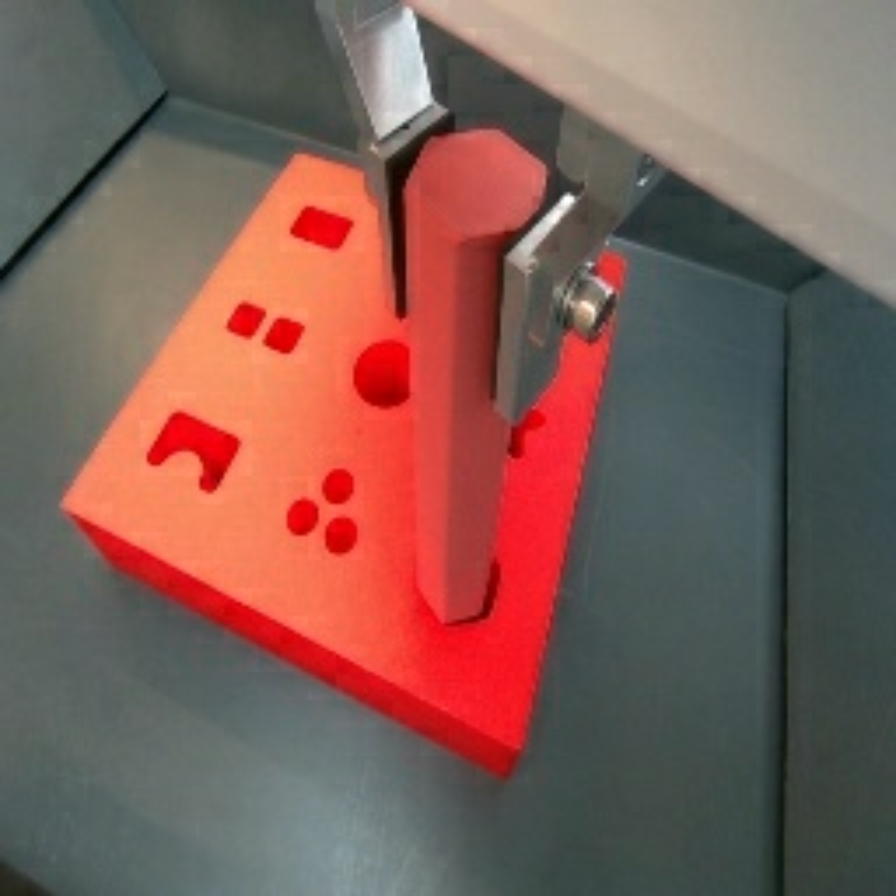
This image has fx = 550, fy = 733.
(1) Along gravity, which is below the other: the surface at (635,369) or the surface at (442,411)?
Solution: the surface at (635,369)
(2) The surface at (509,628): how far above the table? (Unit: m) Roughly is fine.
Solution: roughly 0.05 m
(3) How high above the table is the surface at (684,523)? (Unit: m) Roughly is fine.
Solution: roughly 0.00 m
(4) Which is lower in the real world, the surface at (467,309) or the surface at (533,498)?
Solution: the surface at (533,498)
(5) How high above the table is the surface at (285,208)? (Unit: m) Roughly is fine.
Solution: roughly 0.05 m
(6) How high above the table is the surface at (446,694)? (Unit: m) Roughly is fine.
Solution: roughly 0.05 m
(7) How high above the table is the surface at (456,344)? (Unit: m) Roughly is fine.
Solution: roughly 0.18 m
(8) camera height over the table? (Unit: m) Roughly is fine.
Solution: roughly 0.27 m
